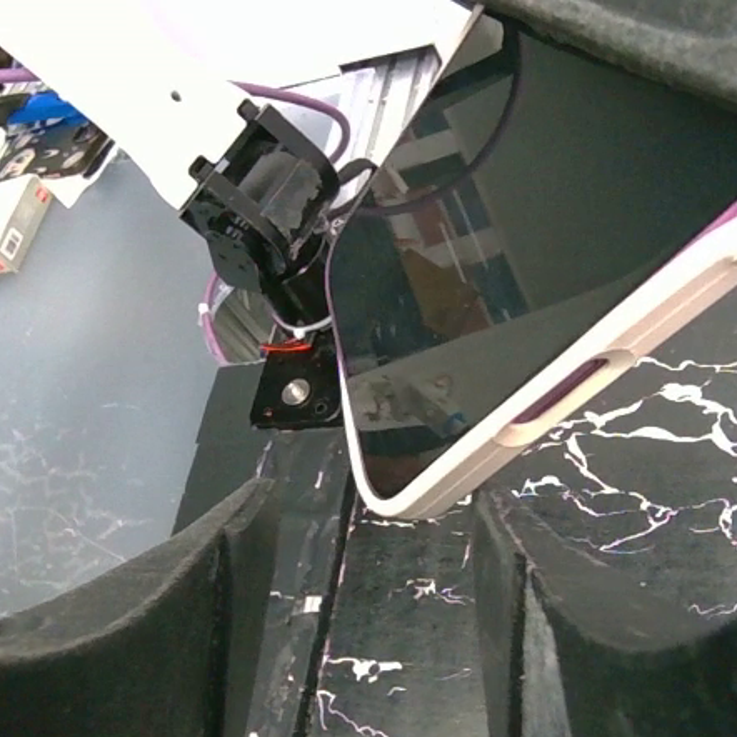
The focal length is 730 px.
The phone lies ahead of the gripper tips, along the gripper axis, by 8mm.
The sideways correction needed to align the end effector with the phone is 33mm right.
